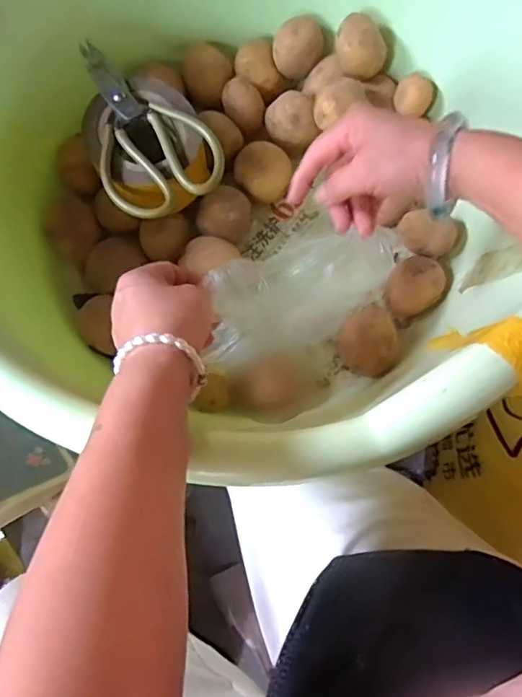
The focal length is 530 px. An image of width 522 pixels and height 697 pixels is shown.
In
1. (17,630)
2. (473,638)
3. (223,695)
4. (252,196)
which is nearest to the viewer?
(17,630)

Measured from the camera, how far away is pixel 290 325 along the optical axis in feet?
1.674

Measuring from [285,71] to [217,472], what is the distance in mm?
498

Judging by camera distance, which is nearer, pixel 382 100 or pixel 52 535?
pixel 52 535

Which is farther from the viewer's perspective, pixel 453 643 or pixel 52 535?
pixel 453 643

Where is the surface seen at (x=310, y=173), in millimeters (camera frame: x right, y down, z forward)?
(38, -133, 400)

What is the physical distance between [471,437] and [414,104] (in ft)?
1.205

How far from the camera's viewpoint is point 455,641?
0.308 meters

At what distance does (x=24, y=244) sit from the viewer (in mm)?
508

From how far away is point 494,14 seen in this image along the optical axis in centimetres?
48.2

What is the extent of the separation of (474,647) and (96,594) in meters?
0.219

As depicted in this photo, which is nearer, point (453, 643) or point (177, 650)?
point (177, 650)

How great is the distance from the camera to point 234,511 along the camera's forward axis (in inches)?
19.23

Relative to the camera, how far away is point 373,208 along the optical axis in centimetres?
41.4

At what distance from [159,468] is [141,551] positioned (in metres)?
0.044

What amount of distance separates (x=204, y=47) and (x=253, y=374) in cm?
39.5

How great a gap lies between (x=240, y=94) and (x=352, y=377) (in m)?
0.339

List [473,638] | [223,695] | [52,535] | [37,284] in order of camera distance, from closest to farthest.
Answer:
[52,535] < [473,638] < [223,695] < [37,284]

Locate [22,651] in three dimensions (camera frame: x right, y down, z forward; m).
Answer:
(-0.090, 0.115, 0.199)

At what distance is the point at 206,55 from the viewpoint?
24.14 inches

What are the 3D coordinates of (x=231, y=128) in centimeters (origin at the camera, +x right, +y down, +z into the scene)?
(-3.4, -24.9, 59.6)

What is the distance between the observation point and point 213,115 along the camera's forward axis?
591mm

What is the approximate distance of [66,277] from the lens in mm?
564
